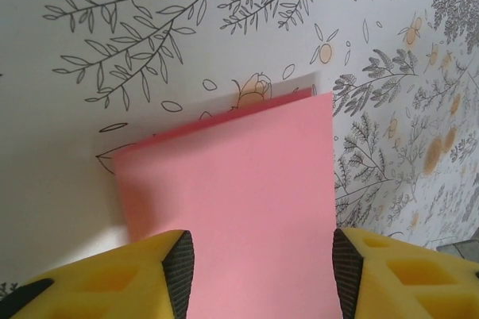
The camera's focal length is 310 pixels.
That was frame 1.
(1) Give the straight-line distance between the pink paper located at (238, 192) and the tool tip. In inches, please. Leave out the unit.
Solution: 0.8
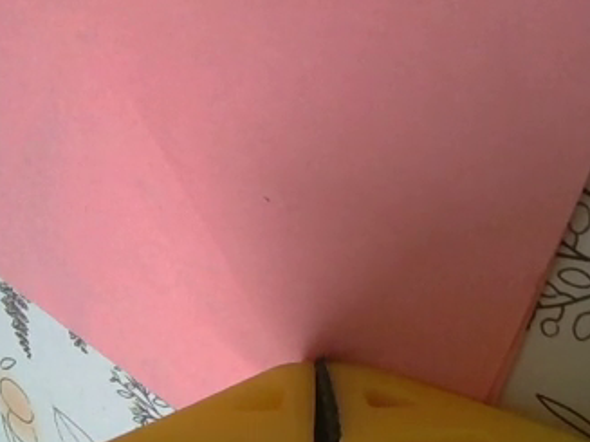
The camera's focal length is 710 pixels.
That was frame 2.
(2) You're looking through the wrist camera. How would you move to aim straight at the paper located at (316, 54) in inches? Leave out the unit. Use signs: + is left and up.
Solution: [0.1, 1.8]
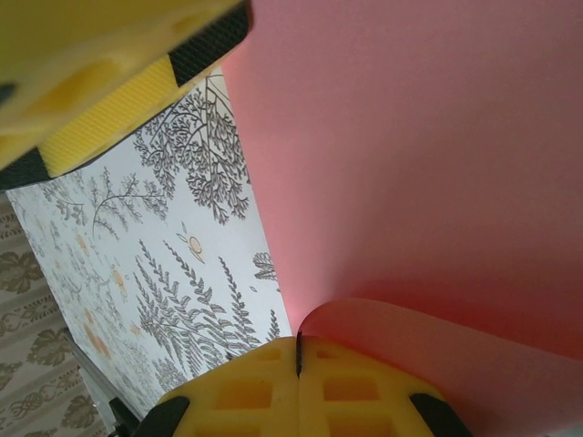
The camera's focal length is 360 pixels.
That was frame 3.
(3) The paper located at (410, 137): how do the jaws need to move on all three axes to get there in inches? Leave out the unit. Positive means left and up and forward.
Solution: [-0.8, 2.3, -0.2]
